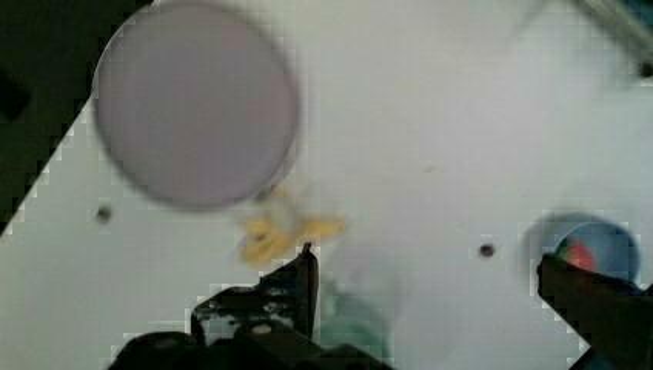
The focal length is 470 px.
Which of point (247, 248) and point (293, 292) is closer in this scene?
point (293, 292)

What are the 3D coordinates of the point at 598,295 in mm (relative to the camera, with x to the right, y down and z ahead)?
(75, 33, 135)

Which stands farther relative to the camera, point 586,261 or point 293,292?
point 586,261

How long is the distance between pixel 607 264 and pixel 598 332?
0.48 metres

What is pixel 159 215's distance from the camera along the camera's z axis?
1.720ft

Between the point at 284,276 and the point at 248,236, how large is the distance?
408 millimetres

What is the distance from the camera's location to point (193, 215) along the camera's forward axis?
528 millimetres

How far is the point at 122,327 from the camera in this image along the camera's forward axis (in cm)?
53.1

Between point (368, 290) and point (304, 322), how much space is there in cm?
43.6

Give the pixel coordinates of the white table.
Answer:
(431, 116)

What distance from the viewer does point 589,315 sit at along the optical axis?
0.14 meters

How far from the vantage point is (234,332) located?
0.10 m

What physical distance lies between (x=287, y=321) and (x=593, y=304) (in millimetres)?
90

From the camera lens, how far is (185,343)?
9.7 centimetres

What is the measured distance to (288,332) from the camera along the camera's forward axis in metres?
0.10

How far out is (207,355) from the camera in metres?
0.10

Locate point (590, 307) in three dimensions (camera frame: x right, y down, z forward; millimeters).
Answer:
(75, 37, 139)
